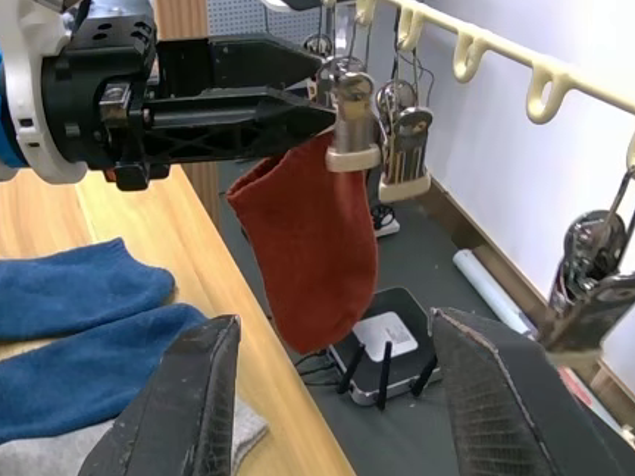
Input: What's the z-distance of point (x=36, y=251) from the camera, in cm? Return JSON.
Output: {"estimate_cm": 48.1}
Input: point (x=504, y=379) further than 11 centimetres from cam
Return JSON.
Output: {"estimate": false}
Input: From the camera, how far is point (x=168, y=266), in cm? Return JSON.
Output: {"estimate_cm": 47.7}
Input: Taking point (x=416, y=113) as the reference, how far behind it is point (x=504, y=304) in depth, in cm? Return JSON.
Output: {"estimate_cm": 110.0}
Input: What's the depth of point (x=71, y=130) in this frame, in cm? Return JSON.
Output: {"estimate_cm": 23.2}
